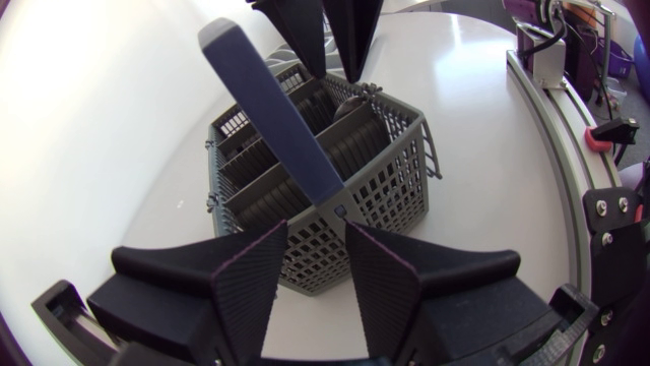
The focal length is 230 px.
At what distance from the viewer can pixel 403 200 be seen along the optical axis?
15.9 cm

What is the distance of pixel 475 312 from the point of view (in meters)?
0.031

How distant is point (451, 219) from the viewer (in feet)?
0.613

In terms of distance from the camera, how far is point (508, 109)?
0.225 metres

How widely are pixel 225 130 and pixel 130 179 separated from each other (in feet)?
1.695

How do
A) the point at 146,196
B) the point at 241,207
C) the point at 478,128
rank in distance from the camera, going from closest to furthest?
the point at 241,207 → the point at 478,128 → the point at 146,196

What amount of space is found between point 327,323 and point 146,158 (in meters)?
0.700

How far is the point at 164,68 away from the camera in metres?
0.618

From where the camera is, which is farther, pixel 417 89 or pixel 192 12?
pixel 192 12

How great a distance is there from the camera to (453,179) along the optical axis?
0.212 m

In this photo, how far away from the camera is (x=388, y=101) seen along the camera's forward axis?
0.510 ft

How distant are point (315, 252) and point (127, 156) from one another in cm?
68.5

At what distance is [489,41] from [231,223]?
0.570 metres

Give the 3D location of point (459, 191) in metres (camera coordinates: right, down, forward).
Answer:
(0.146, 0.026, 0.200)

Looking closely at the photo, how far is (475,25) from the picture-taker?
1.321 feet

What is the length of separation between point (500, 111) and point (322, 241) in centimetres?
28.6

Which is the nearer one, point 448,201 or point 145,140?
point 448,201

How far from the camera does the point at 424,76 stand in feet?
1.140

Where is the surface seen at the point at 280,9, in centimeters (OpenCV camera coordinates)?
(-2.4, -10.8, 13.2)

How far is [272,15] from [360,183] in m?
0.134

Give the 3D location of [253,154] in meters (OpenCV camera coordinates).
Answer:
(-0.057, -0.011, 0.207)

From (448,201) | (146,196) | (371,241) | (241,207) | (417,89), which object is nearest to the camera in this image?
(371,241)

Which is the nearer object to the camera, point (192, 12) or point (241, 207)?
point (241, 207)
